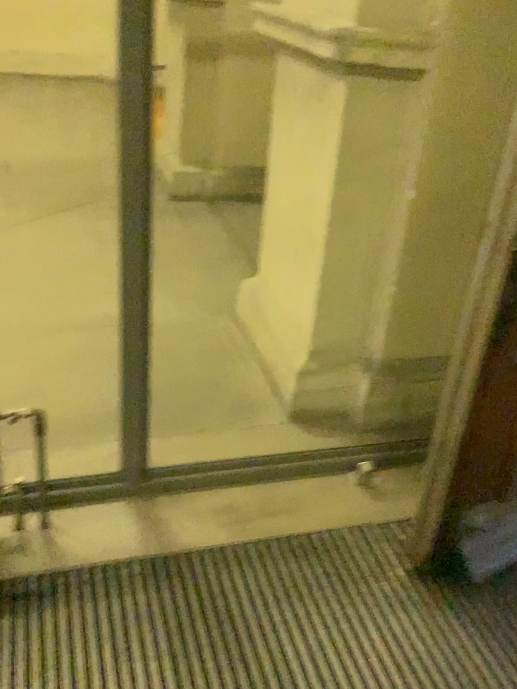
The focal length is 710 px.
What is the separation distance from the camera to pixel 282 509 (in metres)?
2.19

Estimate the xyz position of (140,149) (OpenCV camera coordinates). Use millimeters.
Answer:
(-287, -475, 1740)

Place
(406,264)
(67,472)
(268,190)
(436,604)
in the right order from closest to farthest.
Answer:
1. (436,604)
2. (67,472)
3. (406,264)
4. (268,190)

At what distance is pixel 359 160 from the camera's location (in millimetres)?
2283

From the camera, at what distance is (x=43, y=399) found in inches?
102

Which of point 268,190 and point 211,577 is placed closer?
point 211,577

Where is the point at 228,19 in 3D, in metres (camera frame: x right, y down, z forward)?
(-0.19, -2.00, 4.35)

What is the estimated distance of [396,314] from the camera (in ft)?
8.19

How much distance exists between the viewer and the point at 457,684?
1.68 meters

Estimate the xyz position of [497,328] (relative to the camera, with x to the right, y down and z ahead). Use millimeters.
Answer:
(548, -37, 1621)

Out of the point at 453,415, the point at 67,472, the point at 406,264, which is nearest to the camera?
the point at 453,415

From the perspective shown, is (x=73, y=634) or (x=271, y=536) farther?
(x=271, y=536)

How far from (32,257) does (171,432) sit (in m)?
1.69

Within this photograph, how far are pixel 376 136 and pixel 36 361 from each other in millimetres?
1553

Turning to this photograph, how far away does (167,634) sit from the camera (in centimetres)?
175

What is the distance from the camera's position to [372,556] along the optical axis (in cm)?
202

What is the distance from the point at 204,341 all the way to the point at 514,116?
1882 mm

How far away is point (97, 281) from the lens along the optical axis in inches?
138

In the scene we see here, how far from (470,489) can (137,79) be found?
1317mm

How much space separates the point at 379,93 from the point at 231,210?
2.59m

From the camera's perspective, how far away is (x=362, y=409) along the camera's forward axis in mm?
2587

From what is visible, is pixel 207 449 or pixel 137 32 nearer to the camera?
pixel 137 32

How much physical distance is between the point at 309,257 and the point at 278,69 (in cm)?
83
